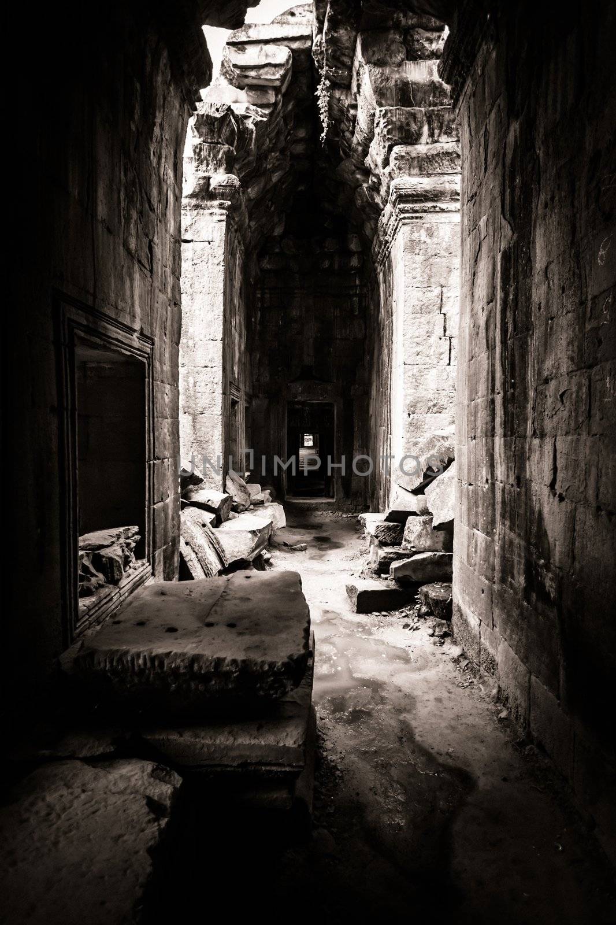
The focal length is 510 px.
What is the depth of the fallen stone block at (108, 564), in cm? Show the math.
Opposite edges: (114, 544), (114, 585)
Physical span: about 26.5 cm
Span in pixels = 585 - 544 = 41 px
Distance = focal length * physical span / span in pixels = 510 * 26.5 / 41 = 329.6 cm
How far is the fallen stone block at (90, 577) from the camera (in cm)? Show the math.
Opposite edges: (83, 551), (83, 597)
Physical span: about 29.3 cm
Span in pixels = 597 - 551 = 46 px
Distance = focal length * physical span / span in pixels = 510 * 29.3 / 46 = 324.8 cm
